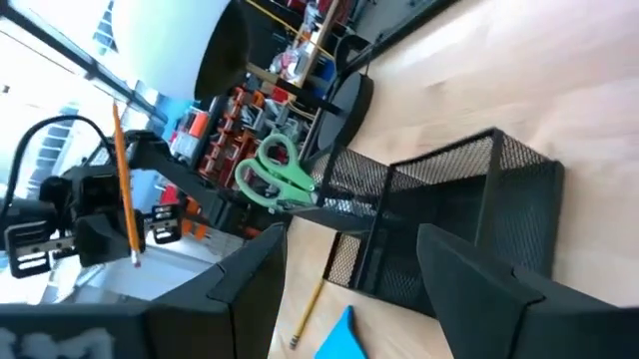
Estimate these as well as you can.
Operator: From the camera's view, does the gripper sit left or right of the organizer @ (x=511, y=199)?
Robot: left
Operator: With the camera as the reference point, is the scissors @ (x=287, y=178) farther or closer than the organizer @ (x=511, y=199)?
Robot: farther
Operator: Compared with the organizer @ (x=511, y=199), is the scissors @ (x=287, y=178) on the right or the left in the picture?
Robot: left
